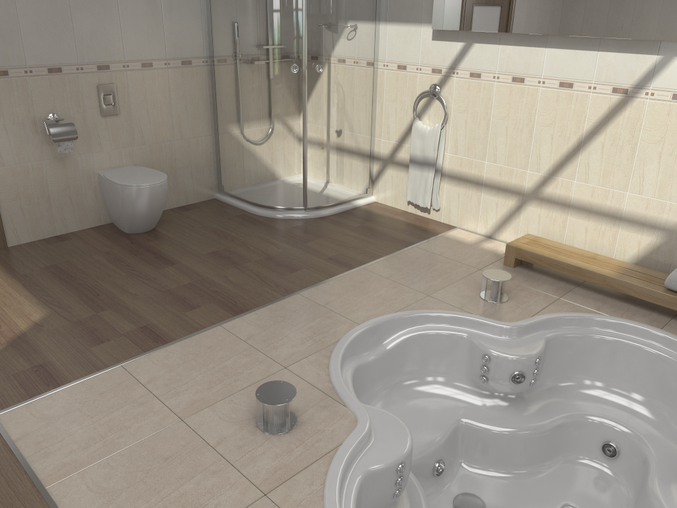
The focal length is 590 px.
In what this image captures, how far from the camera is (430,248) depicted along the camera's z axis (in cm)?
378

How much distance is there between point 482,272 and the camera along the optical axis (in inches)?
136

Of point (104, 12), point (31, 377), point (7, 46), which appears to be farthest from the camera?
point (104, 12)

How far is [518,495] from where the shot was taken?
2710 mm

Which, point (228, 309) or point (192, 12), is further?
point (192, 12)

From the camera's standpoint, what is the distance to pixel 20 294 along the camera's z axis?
10.1 feet

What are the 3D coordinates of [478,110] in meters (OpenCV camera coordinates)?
(0.90, -0.93, 3.79)

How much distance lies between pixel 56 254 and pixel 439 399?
2431 mm

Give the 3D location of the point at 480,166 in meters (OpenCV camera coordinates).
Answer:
(0.94, -0.58, 3.88)

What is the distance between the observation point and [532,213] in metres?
3.70

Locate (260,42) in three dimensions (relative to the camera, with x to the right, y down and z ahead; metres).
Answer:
(-0.51, -1.39, 3.86)

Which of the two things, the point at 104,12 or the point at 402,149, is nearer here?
the point at 104,12

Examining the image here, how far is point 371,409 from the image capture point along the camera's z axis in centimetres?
234

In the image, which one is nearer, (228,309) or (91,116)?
(228,309)

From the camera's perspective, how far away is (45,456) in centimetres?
200

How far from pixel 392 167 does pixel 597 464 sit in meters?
2.45

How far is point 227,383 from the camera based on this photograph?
240cm

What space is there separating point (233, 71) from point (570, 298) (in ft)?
8.79

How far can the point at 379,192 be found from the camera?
15.1ft

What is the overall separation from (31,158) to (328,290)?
205 centimetres

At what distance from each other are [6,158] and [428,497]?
3.05 meters

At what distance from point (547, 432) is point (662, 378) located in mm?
598

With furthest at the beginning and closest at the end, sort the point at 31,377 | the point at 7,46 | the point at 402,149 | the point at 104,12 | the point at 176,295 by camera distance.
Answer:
the point at 402,149, the point at 104,12, the point at 7,46, the point at 176,295, the point at 31,377
